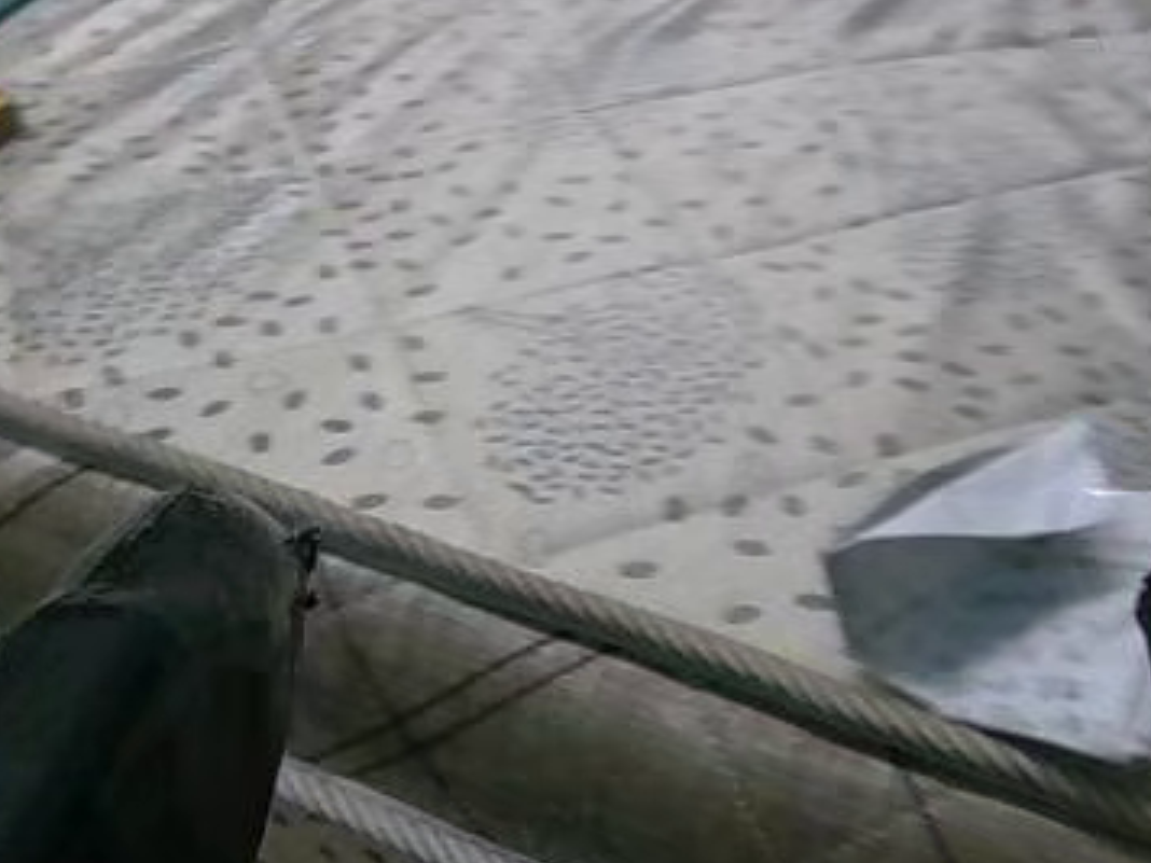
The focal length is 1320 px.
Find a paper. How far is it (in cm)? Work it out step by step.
Pixel: (987, 596)
Edges: (981, 722), (1059, 428)
Apparent span = √((1059 - 981)² + (722 - 428)²) = 304 px
True span ≈ 6.6 cm
Depth = focal length × true span / apparent span = 1320 × 6.6 / 304 = 28.7 cm
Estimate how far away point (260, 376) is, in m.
0.368
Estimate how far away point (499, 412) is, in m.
0.356
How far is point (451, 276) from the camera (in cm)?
40.1
